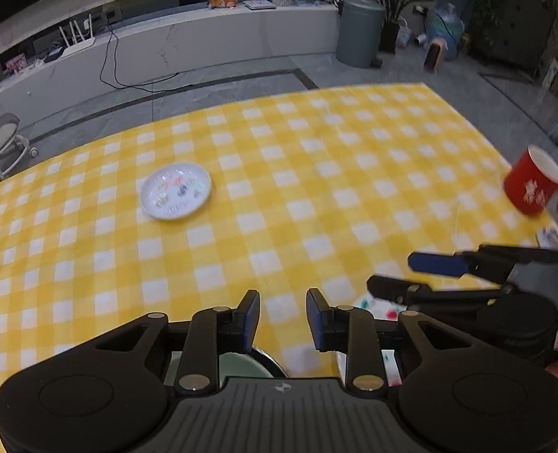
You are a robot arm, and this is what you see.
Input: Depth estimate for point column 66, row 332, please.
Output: 250 mm
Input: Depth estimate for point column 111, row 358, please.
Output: 61 mm
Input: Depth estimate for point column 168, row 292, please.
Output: 288 mm
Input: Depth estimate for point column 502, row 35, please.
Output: 1565 mm
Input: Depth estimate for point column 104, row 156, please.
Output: 409 mm
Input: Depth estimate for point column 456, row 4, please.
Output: 1546 mm
